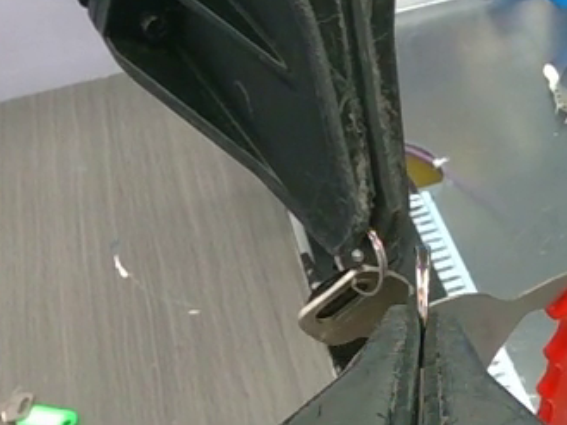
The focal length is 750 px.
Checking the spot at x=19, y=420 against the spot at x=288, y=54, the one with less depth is the spot at x=288, y=54.
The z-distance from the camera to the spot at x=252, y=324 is 62 cm.
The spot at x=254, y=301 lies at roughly 63 cm from the camera.
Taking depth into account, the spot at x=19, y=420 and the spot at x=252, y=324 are 18 cm apart.
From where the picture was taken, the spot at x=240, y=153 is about 17 cm away.
